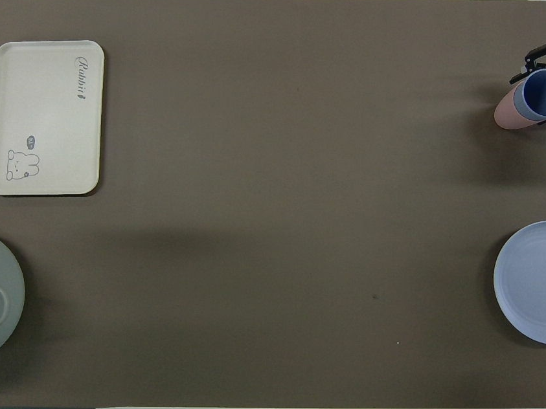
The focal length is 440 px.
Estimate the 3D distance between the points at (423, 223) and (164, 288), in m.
0.509
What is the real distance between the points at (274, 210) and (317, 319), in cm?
22.0
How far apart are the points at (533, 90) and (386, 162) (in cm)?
29.1
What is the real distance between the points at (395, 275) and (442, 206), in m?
0.160
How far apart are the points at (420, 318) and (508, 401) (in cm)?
21.4
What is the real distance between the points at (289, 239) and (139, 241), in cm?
28.7
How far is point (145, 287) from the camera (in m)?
0.841
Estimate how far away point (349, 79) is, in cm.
88.3
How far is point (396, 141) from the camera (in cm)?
86.9
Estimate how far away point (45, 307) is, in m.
0.826
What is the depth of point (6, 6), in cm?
90.4
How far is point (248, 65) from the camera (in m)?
0.887
